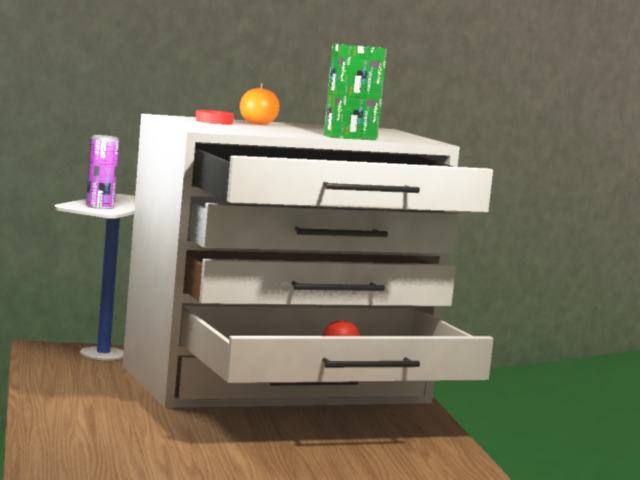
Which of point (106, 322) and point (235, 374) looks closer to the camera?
point (235, 374)

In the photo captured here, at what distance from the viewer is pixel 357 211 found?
8.724 ft

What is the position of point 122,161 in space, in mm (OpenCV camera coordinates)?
(-719, -286, 5567)

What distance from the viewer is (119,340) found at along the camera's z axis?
570.1 cm

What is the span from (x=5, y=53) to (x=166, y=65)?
2.173 ft

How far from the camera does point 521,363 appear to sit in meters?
7.217

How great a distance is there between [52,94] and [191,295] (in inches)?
112.54

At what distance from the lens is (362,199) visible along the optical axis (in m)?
2.542

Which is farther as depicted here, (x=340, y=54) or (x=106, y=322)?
(x=106, y=322)

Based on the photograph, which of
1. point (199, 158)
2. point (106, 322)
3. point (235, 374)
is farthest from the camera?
point (106, 322)

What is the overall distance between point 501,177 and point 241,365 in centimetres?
457.8

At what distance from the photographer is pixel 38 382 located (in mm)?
2752

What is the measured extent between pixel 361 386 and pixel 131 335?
1.462ft

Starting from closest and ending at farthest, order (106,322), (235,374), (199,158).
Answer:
1. (235,374)
2. (199,158)
3. (106,322)

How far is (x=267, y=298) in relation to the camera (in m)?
2.614

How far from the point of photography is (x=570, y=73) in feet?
23.194

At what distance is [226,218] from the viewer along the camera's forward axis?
2570 mm

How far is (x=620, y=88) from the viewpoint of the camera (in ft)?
24.023

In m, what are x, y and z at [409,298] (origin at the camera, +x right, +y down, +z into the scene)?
(0.159, 0.104, 2.718)

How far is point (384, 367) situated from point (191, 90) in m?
3.313

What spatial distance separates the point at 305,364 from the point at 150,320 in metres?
0.398

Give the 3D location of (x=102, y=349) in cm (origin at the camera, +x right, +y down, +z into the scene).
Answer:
(-42.3, 21.3, 297.5)
